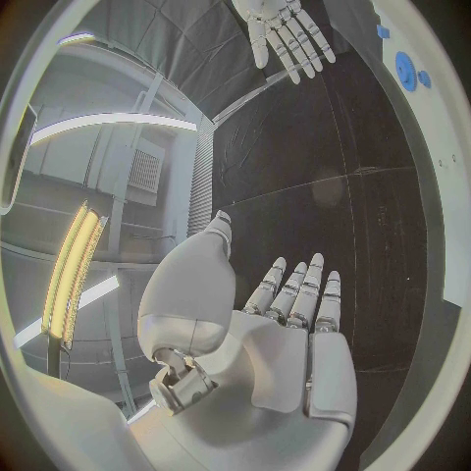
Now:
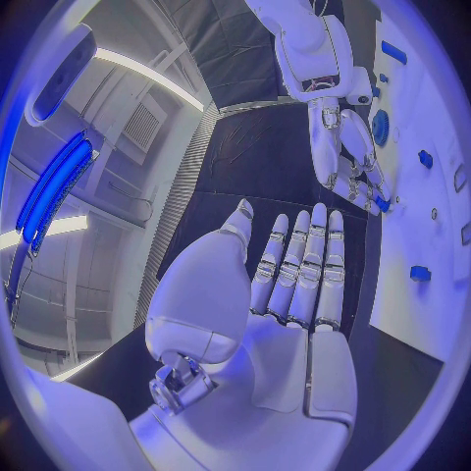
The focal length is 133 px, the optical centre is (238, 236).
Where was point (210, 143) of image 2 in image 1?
[214, 157]
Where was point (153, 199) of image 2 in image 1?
[175, 233]
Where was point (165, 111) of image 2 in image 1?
[162, 146]
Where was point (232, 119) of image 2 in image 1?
[228, 123]
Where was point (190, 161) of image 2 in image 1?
[200, 182]
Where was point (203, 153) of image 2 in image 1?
[210, 169]
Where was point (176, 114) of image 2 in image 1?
[172, 144]
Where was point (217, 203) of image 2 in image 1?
[239, 213]
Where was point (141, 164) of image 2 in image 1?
[155, 205]
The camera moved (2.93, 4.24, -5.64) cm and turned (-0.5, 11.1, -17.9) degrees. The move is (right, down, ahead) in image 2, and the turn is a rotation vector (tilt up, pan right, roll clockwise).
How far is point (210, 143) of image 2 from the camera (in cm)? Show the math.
Same point in image 1: (214, 157)
Lens distortion: too large to triangulate
Depth ≈ 132.6 cm
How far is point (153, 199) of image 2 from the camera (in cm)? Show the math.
Same point in image 1: (175, 233)
Lens distortion: too large to triangulate
Depth ≈ 179.6 cm
